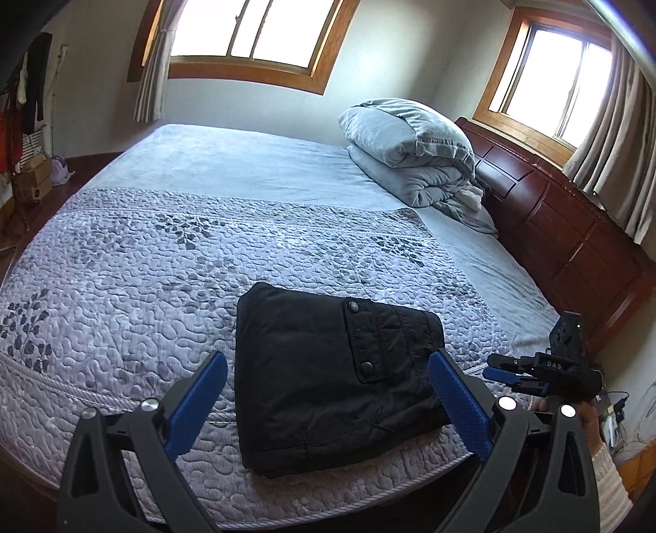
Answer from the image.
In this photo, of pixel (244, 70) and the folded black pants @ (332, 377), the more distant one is pixel (244, 70).
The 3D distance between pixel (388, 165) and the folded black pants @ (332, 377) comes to 1081 mm.
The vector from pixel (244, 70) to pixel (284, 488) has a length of 2303 mm.
